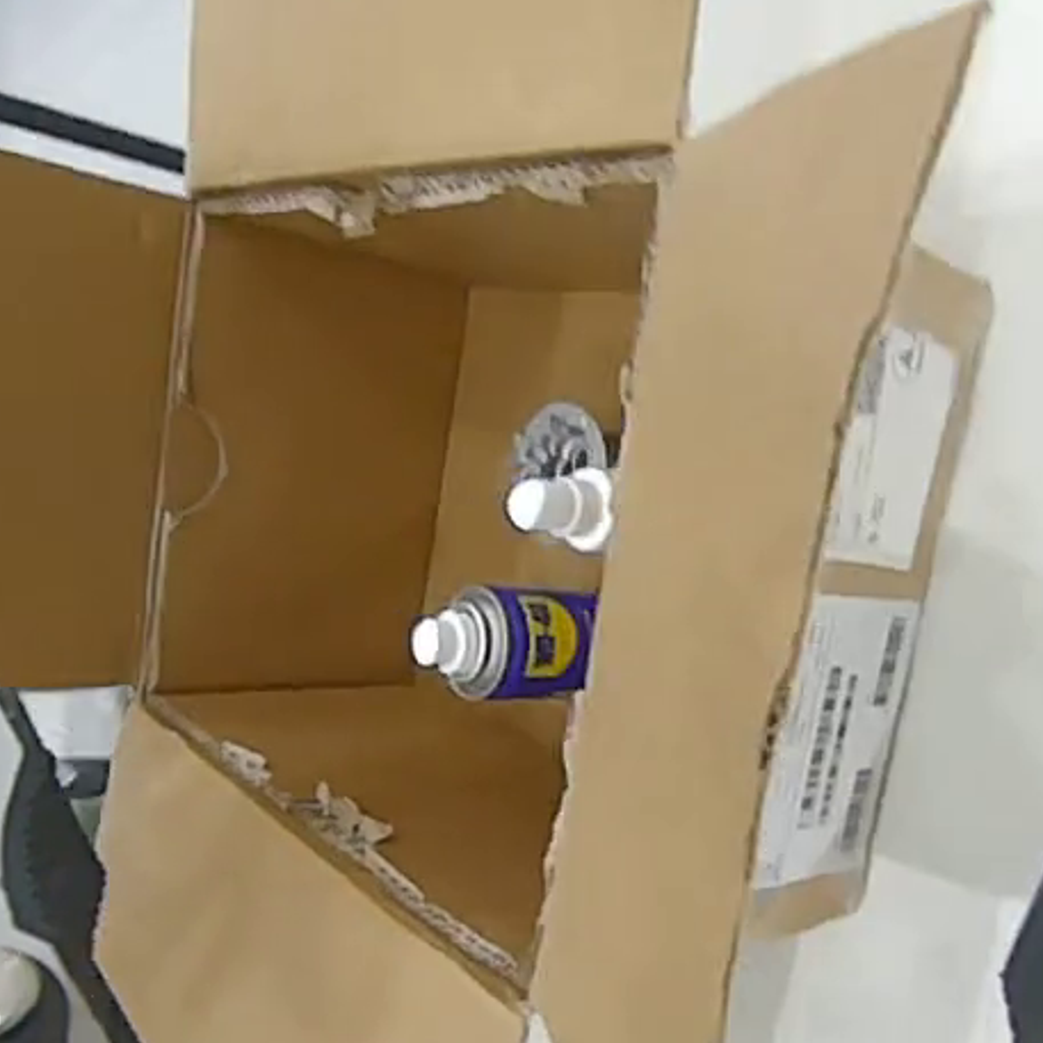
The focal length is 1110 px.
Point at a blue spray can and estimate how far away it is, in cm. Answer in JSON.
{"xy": [500, 640], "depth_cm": 42.1}
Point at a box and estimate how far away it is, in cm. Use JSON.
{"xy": [195, 448], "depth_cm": 51.3}
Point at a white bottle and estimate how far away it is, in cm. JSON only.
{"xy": [571, 505], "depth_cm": 43.9}
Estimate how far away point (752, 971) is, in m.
0.448
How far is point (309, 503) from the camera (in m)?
0.553
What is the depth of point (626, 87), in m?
0.278
